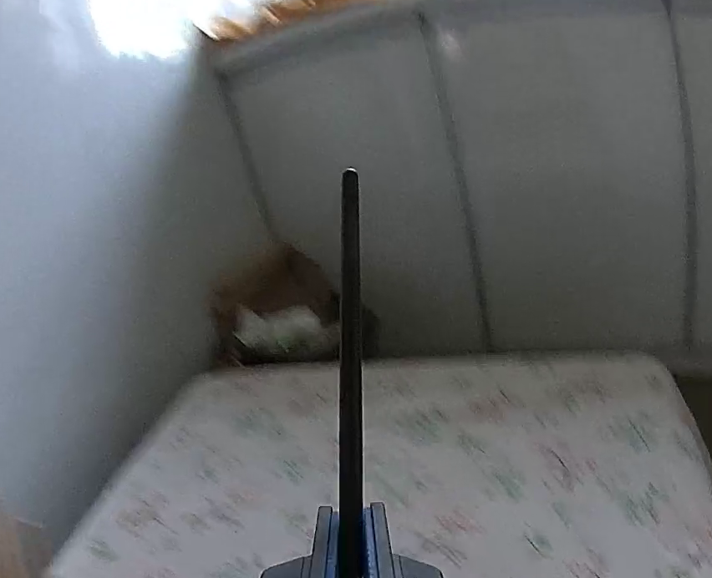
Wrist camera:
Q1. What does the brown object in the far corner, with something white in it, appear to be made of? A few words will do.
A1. Probably cardboard

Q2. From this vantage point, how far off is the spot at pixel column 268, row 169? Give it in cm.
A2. ~99.1 centimeters.

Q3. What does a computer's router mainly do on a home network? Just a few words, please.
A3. Directs traffic between devices and the internet

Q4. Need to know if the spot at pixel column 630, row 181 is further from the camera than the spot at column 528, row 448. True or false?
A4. True.

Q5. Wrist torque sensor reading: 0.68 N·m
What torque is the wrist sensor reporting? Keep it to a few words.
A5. 0.68 N·m

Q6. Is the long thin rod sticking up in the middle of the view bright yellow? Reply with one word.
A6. No

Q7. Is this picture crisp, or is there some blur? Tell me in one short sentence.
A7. The picture is noticeably blurry, especially in the background.

